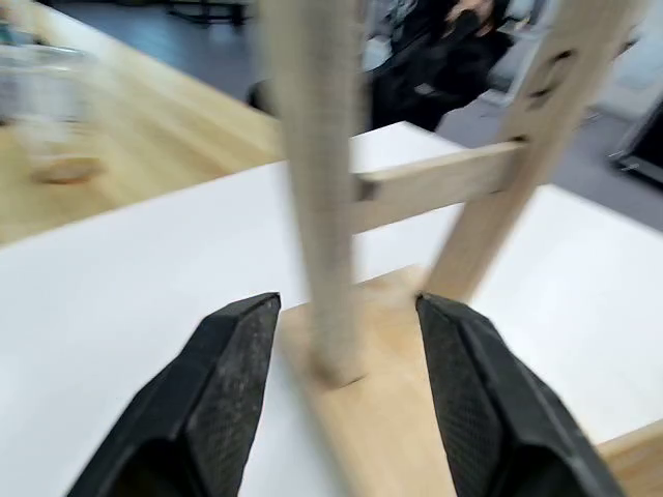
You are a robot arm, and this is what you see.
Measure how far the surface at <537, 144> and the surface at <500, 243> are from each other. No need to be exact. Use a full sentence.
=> A string stretched from the surface at <537, 144> to the surface at <500, 243> would measure 0.06 m.
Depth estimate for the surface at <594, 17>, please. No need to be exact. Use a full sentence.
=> Along the camera's viewing axis, the surface at <594, 17> is 0.12 m out.
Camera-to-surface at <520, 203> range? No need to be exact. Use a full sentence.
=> From where the picture was taken, the surface at <520, 203> is about 0.17 m away.
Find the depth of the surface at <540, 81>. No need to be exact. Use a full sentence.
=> The surface at <540, 81> is at a depth of 0.14 m.
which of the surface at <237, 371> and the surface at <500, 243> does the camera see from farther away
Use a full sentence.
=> When the surface at <237, 371> and the surface at <500, 243> are compared by camera distance, the farther is the surface at <500, 243>.
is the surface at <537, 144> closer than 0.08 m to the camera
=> No
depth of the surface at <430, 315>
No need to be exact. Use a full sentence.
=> In this image, the depth of the surface at <430, 315> is roughly 0.09 m.
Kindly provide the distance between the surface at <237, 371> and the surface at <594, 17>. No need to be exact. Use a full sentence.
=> The Euclidean distance from the surface at <237, 371> to the surface at <594, 17> measures 0.17 m.
